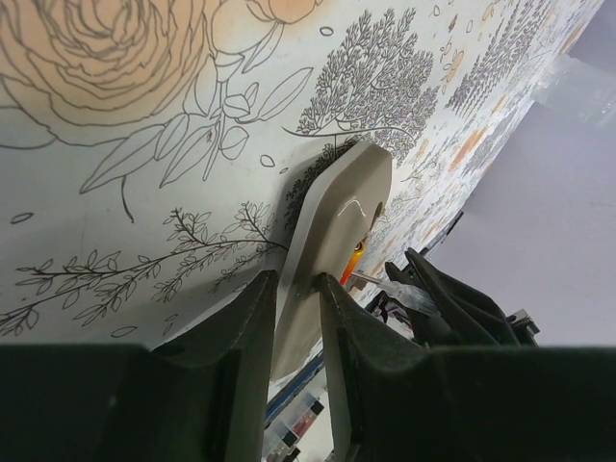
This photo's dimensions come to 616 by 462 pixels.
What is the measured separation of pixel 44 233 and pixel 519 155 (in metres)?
0.796

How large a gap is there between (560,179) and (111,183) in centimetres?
79.5

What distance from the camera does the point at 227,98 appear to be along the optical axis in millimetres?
82

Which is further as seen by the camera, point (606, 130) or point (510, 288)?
point (510, 288)

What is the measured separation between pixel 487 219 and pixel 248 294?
0.785 metres

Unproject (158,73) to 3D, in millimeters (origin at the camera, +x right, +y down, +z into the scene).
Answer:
(-25, -28, 65)

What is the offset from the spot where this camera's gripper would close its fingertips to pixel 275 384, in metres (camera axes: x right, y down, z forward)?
(-0.021, 0.116, 0.187)

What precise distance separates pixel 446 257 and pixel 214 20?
88.7 centimetres

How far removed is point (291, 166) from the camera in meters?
0.121

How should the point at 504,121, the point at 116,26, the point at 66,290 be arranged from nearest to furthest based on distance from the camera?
the point at 116,26, the point at 66,290, the point at 504,121

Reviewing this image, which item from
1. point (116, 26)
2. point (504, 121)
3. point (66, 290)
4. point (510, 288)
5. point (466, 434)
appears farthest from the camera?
point (510, 288)

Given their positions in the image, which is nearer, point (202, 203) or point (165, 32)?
point (165, 32)

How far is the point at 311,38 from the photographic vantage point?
0.091 m

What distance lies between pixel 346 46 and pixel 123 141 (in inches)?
2.67

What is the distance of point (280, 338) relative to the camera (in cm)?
16.8

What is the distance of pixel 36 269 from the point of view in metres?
0.070

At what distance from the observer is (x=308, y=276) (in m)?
0.144

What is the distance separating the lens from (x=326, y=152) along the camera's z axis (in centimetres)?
13.6

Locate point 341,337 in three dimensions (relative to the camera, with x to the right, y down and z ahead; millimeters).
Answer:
(9, 23, 84)

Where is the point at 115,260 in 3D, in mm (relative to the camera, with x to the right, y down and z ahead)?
(-42, 6, 85)

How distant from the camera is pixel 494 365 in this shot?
0.033 m

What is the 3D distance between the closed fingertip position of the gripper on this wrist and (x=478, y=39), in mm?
158

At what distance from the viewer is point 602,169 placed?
0.635m

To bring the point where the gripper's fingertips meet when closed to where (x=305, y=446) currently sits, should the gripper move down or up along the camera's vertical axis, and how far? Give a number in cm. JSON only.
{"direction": "down", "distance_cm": 55.9}

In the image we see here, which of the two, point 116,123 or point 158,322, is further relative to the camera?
point 158,322

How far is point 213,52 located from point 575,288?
868 millimetres

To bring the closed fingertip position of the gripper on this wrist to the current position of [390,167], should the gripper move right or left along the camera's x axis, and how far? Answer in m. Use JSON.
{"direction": "right", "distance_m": 0.039}
